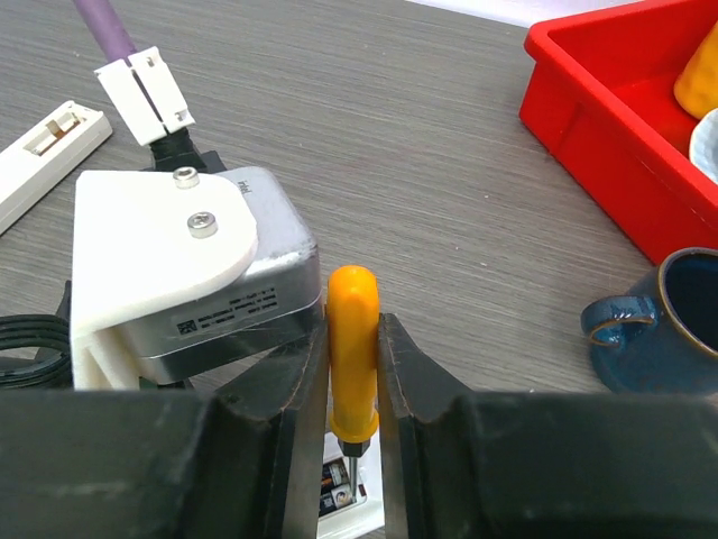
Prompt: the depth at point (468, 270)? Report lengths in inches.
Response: 11.9 inches.

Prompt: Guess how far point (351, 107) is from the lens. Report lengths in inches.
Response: 15.3 inches.

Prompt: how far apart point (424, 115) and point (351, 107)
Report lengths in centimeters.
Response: 6.5 centimeters.

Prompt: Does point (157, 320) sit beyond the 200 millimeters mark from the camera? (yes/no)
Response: No.

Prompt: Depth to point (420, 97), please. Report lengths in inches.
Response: 15.8 inches.

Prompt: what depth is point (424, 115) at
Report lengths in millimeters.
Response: 388 millimeters.

